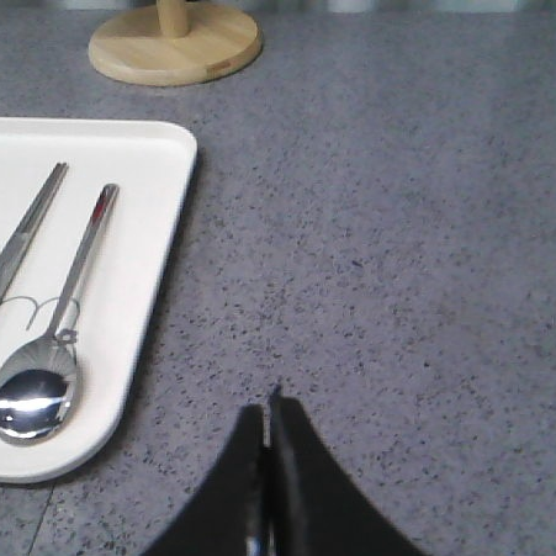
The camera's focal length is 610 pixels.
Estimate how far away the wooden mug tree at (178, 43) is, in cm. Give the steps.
True size ~ 14.6 cm
Edges: (90, 43), (260, 43)
Apparent size = 260 - 90 = 170 px
Distance from the camera = focal length * true size / apparent size = 610 * 14.6 / 170 = 52.4 cm
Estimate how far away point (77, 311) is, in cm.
31.4
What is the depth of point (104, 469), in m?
0.25
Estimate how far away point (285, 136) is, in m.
0.43
